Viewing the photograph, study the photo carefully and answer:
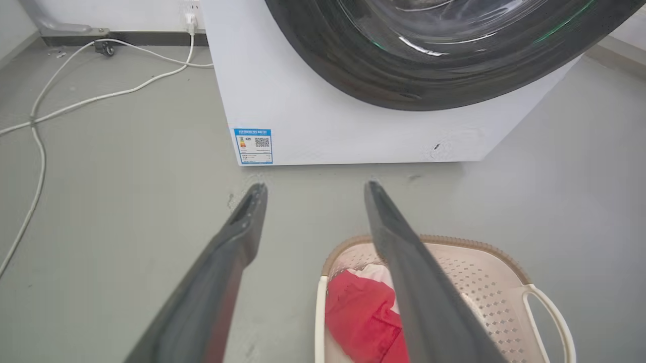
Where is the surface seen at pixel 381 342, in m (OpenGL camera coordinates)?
(0.086, -0.245, -0.349)

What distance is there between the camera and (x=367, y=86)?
37.3 centimetres

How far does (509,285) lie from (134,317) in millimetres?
613

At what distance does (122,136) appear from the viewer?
0.65 metres

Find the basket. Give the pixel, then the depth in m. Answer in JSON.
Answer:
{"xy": [479, 273], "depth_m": 0.393}

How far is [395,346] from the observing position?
340mm

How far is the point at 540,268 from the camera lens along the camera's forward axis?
51.4 cm

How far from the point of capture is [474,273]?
1.312 ft

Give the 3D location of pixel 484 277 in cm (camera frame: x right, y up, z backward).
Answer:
(26.2, -16.9, -39.0)

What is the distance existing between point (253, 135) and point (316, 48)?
0.23m

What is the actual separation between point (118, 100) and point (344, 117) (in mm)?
731

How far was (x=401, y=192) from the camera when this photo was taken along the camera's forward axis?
61.1 cm

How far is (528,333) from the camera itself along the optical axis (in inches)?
12.80

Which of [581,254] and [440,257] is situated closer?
[440,257]

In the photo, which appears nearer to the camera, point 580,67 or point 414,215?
point 414,215

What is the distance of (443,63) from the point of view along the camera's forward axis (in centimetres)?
36.0

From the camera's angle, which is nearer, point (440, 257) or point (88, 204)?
point (440, 257)

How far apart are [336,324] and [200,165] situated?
477mm
